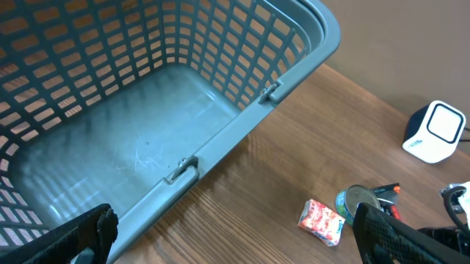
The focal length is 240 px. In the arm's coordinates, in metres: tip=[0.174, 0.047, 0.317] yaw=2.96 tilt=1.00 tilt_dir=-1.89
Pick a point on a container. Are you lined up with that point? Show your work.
Container: pixel (144, 81)
Where the gripper would land, going straight down: (188, 255)
Error right in the picture ≈ -0.122 m
Error up in the picture ≈ 0.306 m
Picture right, in the arm's axes = (cos(yaw), sin(yaw)) = (cos(2.96), sin(2.96)) = (-0.984, 0.181)
Picture up, in the arm's axes = (-sin(yaw), cos(yaw)) = (-0.181, -0.984)
Move = error right × picture right + error up × picture up = -0.122 × (-0.984, 0.181) + 0.306 × (-0.181, -0.984) = (0.065, -0.323) m
Goal = tip + move = (0.174, 0.047) + (0.065, -0.323) = (0.239, -0.276) m
Length of the move = √(0.065² + (-0.323)²) = 0.329 m
Lined up (within 0.02 m)? 0.329 ≥ 0.02, so no
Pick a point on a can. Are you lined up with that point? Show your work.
Can: pixel (356, 194)
Where the gripper would land, going straight down: (188, 255)
Error right in the picture ≈ 0.307 m
Error up in the picture ≈ 0.109 m
Picture right, in the arm's axes = (cos(yaw), sin(yaw)) = (cos(2.96), sin(2.96)) = (-0.984, 0.181)
Picture up, in the arm's axes = (-sin(yaw), cos(yaw)) = (-0.181, -0.984)
Move = error right × picture right + error up × picture up = 0.307 × (-0.984, 0.181) + 0.109 × (-0.181, -0.984) = (-0.322, -0.052) m
Goal = tip + move = (0.174, 0.047) + (-0.322, -0.052) = (-0.148, -0.005) m
Length of the move = √((-0.322)² + (-0.052)²) = 0.326 m
Lined up (within 0.02 m)? 0.326 ≥ 0.02, so no
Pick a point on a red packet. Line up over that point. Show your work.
Red packet: pixel (322, 222)
Where the gripper would land, going straight down: (188, 255)
Error right in the picture ≈ 0.223 m
Error up in the picture ≈ 0.054 m
Picture right, in the arm's axes = (cos(yaw), sin(yaw)) = (cos(2.96), sin(2.96)) = (-0.984, 0.181)
Picture up, in the arm's axes = (-sin(yaw), cos(yaw)) = (-0.181, -0.984)
Move = error right × picture right + error up × picture up = 0.223 × (-0.984, 0.181) + 0.054 × (-0.181, -0.984) = (-0.229, -0.013) m
Goal = tip + move = (0.174, 0.047) + (-0.229, -0.013) = (-0.055, 0.034) m
Length of the move = √((-0.229)² + (-0.013)²) = 0.229 m
Lined up to begin with (within 0.02 m)? 0.229 ≥ 0.02, so no
